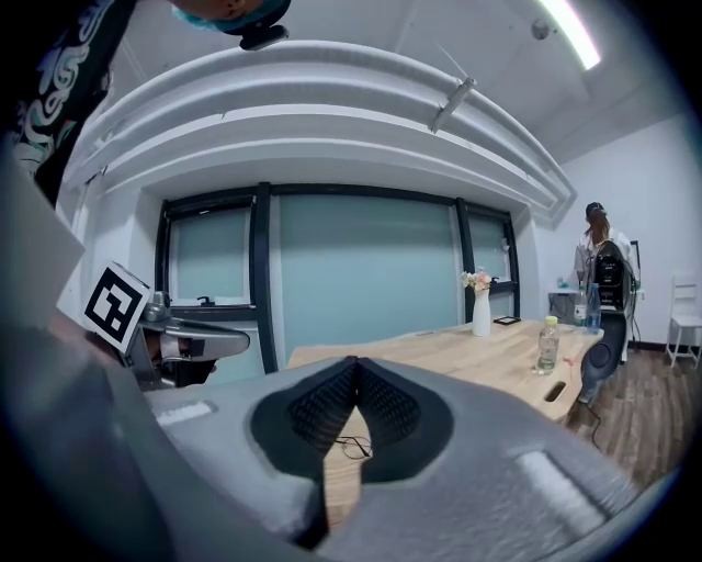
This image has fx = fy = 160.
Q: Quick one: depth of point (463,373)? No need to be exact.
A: The depth is 0.44m.
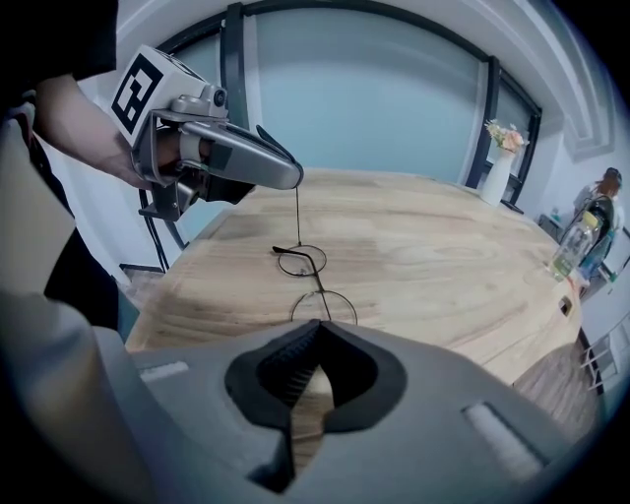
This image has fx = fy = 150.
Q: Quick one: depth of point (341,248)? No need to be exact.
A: The depth is 0.20m.
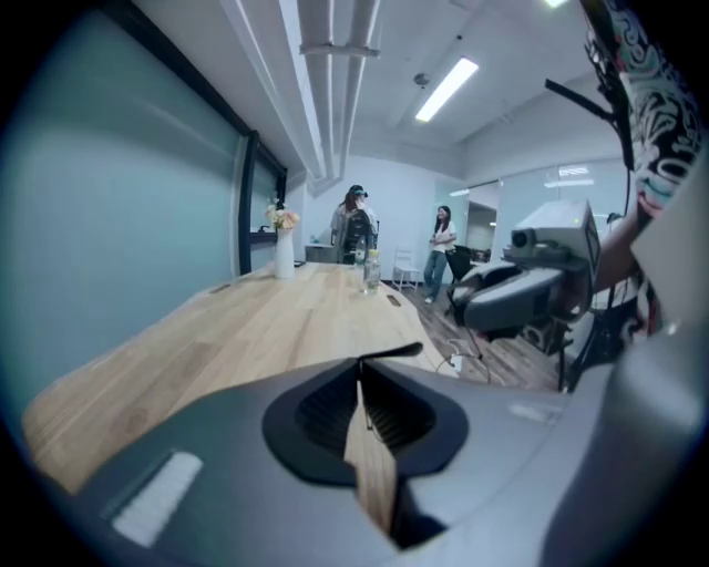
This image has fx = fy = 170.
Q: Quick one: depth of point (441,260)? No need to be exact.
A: The depth is 2.62m.
